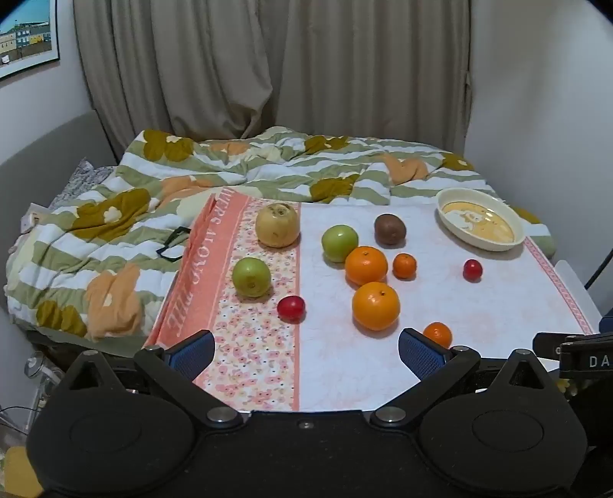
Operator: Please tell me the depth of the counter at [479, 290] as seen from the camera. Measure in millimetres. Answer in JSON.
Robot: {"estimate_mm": 374}
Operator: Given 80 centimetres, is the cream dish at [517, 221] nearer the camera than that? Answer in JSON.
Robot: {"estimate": true}
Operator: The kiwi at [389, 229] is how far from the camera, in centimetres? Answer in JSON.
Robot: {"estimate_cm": 43.3}
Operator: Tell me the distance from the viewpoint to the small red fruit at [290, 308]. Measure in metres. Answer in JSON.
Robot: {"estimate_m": 0.342}
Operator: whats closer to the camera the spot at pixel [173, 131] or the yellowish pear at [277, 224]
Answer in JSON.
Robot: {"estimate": "yellowish pear at [277, 224]"}
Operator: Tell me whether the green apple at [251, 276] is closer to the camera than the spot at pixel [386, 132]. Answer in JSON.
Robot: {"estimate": true}
